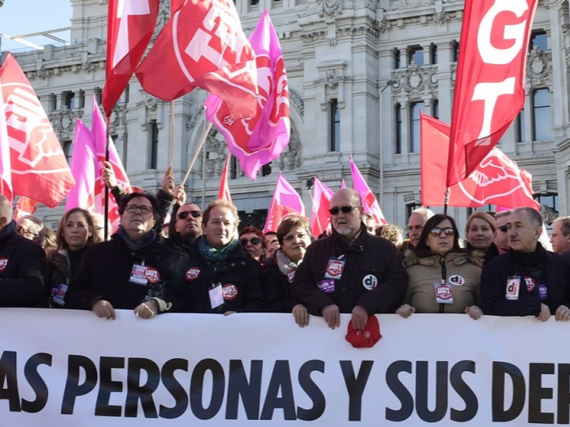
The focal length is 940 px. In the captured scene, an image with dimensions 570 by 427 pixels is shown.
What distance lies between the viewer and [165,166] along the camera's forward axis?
49.5m

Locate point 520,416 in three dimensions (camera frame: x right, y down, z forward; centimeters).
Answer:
(153, 132, 603)

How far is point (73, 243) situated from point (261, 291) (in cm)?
208

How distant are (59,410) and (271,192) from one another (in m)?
39.0

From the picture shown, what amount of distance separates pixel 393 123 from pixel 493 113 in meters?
36.9

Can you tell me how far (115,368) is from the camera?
642 cm

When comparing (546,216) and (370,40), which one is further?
(370,40)

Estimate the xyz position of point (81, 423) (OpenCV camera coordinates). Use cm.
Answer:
(-126, 133, 636)

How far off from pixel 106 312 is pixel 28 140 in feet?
35.1

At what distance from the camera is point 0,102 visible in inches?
554

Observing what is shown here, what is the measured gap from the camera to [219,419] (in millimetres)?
6245

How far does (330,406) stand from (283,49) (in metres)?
41.7

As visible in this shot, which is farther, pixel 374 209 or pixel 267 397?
pixel 374 209

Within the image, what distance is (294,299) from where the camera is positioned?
6.77m

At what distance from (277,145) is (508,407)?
8949 millimetres

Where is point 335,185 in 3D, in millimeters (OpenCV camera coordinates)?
(2357, -1293, 43677)

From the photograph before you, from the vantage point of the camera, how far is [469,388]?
609 centimetres

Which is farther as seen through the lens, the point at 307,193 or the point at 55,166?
the point at 307,193

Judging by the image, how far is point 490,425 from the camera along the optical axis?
602cm

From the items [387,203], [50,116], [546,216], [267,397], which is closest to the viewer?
[267,397]

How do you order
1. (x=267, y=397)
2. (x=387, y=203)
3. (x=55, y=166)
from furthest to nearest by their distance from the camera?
1. (x=387, y=203)
2. (x=55, y=166)
3. (x=267, y=397)

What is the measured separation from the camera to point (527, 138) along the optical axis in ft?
133

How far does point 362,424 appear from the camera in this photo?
609 centimetres
